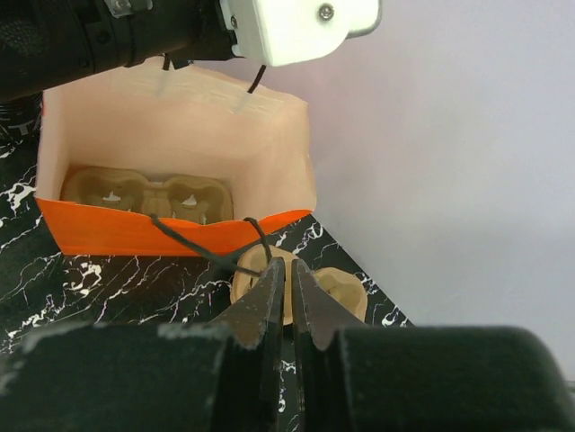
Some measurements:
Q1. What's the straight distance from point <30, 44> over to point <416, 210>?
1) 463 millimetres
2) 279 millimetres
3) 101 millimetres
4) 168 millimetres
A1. 1)

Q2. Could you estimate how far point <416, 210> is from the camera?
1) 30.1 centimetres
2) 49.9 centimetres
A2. 2)

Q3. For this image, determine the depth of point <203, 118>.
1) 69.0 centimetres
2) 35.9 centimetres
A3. 2)

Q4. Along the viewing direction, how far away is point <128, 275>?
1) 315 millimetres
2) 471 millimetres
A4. 2)

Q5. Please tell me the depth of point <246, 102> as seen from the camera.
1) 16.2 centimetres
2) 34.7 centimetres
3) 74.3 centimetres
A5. 2)

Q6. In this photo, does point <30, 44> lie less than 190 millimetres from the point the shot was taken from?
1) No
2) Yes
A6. 2)

